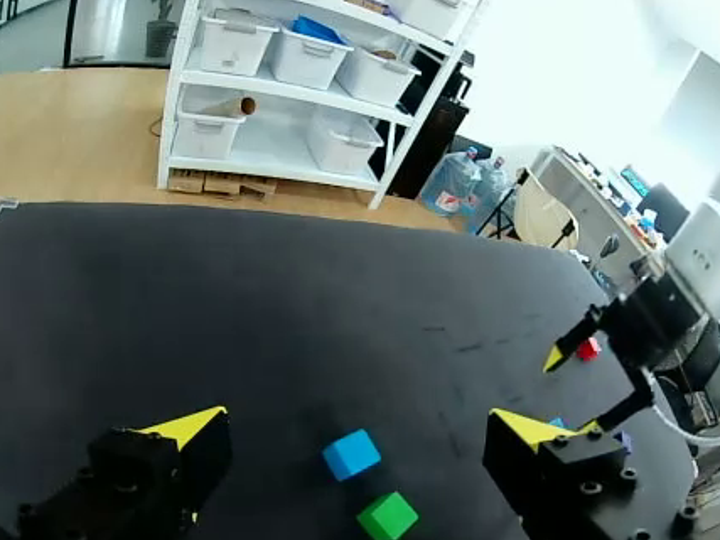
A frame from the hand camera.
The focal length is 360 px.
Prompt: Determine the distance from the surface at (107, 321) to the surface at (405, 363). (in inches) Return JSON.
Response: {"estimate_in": 11.7}

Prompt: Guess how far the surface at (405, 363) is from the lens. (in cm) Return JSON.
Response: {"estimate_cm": 36.4}

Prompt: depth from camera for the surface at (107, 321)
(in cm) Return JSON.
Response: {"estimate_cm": 25.1}

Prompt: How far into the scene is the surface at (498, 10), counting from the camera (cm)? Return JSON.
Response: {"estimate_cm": 169.2}

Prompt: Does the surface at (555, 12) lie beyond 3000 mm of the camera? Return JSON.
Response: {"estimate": false}

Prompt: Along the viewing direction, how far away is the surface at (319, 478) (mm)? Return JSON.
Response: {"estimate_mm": 246}

